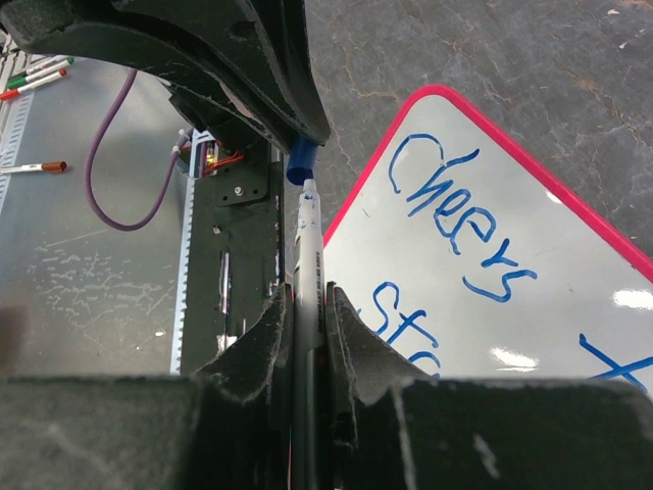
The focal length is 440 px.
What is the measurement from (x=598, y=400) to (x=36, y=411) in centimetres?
4.2

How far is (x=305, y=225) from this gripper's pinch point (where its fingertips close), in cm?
2.6

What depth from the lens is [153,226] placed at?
1.833ft

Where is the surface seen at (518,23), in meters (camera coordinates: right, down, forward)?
(0.219, -0.252, 0.504)

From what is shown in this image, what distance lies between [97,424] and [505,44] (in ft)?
1.869

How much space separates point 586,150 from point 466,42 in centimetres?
19.2

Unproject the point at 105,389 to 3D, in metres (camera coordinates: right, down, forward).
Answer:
(-0.017, 0.011, 0.033)

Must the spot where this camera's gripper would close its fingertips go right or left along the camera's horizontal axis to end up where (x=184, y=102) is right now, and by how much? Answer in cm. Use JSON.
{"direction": "left", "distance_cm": 13.9}

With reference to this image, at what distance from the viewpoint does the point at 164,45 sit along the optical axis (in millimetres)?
127

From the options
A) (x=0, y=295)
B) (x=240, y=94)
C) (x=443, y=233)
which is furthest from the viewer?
(x=0, y=295)

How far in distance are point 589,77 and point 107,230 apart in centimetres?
59.4

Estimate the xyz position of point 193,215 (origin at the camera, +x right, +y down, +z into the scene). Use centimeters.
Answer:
(-16.4, -3.6, 54.1)

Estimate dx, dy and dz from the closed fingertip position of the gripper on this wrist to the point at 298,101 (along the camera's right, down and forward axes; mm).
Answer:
(-6, -73, 23)

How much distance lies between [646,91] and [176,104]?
46.3cm

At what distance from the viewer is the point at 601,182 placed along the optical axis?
41.1 centimetres

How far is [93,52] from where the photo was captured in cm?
12.0

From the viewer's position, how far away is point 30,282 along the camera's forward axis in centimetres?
58.8

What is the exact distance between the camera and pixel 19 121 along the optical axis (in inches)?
29.14

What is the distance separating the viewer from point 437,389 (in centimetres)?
3.4

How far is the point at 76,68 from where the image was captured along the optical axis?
0.745m

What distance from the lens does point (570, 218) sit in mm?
214

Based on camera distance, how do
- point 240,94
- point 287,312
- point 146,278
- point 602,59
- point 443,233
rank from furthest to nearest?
1. point 146,278
2. point 602,59
3. point 443,233
4. point 240,94
5. point 287,312

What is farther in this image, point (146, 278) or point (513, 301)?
point (146, 278)

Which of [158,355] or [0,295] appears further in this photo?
[0,295]

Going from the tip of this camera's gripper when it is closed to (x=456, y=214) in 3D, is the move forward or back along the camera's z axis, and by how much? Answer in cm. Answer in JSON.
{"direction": "forward", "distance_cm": 11.1}

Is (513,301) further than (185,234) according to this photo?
No

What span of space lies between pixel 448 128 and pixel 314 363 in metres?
0.194
